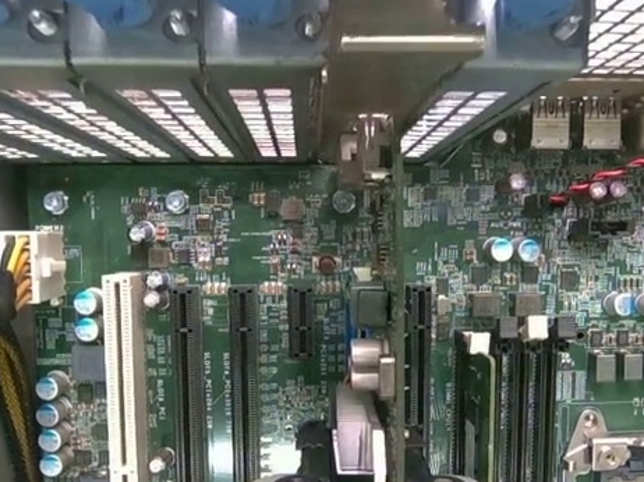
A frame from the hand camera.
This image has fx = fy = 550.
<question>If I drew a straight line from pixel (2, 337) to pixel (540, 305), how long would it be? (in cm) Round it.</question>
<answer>Close to 18 cm.</answer>
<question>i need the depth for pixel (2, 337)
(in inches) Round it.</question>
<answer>7 in.</answer>
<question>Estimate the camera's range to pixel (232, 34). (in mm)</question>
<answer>Its depth is about 88 mm.</answer>
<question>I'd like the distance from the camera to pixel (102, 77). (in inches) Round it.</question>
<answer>It's roughly 4 in from the lens.</answer>
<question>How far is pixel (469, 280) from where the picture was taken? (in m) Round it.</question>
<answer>Somewhere near 0.20 m.</answer>
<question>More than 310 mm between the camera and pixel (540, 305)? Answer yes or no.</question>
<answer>no</answer>
